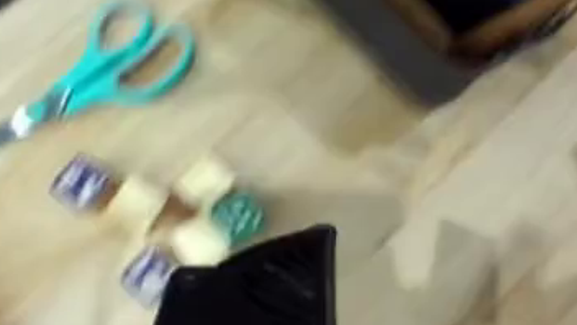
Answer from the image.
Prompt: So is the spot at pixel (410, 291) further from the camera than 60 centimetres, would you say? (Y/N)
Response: N

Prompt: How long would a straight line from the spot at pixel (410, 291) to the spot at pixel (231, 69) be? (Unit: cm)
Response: 21 centimetres

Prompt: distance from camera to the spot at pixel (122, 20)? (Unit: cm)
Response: 47 centimetres

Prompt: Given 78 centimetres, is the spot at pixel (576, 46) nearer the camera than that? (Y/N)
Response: Y

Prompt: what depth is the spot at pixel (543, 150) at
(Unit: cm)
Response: 45 centimetres

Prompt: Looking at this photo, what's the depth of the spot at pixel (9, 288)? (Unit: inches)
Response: 17 inches

